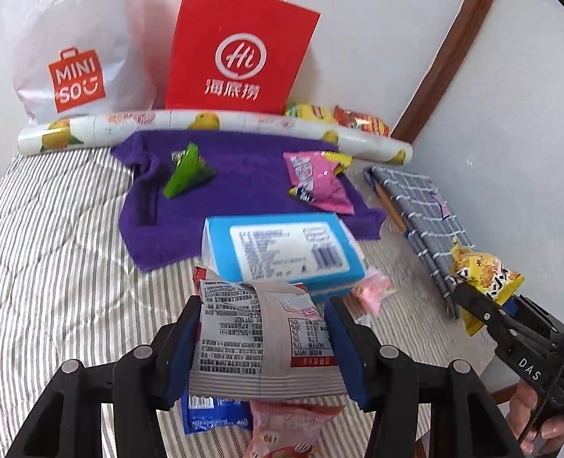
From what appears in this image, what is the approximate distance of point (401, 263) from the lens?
389 mm

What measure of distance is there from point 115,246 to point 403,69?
0.78m

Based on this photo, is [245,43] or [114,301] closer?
[114,301]

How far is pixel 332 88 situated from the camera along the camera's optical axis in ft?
1.90

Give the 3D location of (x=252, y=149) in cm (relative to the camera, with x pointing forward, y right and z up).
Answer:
(42.4, -4.9, 13.5)

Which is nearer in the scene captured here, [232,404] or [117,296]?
[232,404]

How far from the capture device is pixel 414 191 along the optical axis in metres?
0.52

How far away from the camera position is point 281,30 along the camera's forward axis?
332 mm

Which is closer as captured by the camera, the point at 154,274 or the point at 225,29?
the point at 154,274

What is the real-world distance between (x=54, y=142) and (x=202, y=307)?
0.39 meters

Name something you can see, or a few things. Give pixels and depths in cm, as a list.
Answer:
- blue tissue pack [283,255]: 24.0 cm
- grey-white snack packet [261,335]: 9.2 cm
- purple towel [240,178]: 37.8 cm

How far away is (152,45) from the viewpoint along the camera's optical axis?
0.36 metres

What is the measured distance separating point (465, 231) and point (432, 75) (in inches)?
18.41

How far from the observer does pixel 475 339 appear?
13.34 inches

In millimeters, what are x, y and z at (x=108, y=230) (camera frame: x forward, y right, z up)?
(253, -199, -1)

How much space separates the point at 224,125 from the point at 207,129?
0.03m

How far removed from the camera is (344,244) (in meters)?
0.28

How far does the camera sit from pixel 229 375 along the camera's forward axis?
0.08m
